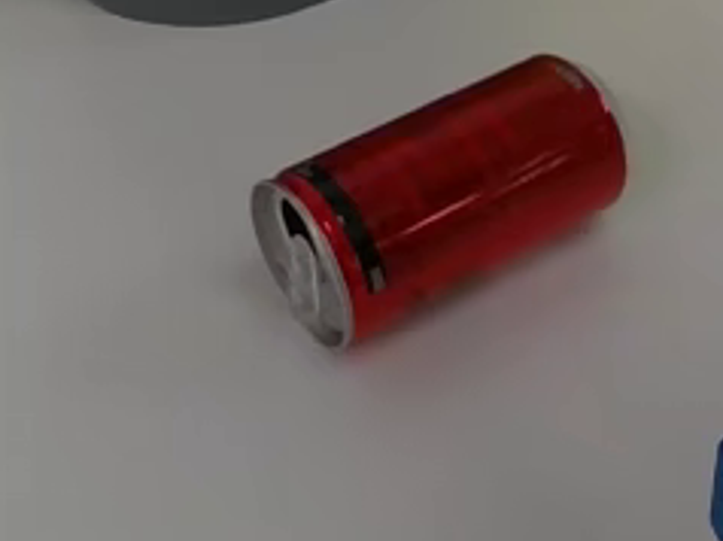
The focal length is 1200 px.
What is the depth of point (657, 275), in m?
0.349
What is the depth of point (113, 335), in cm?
35.7
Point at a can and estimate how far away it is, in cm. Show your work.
Pixel: (448, 189)
Opposite edges: (276, 278), (615, 122)
Size in pixels = √((615 − 276)² + (278 − 122)²) = 373 px
Real size ≈ 10.8 cm
Depth = focal length × real size ÷ size in pixels = 1200 × 10.8 ÷ 373 = 34.7 cm
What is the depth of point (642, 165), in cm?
39.0
